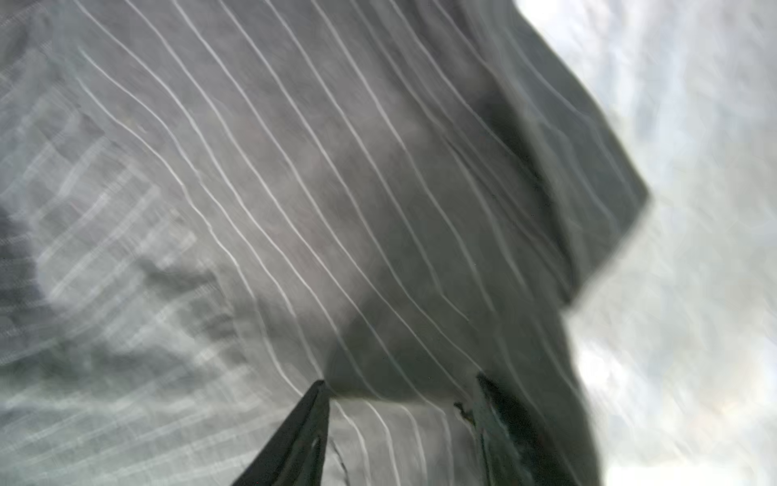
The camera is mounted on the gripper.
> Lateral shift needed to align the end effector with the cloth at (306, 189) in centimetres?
3.0 cm to the left, more or less.
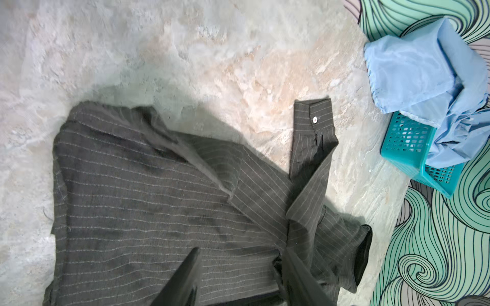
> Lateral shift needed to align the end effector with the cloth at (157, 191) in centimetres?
10.9 cm to the left, more or less.
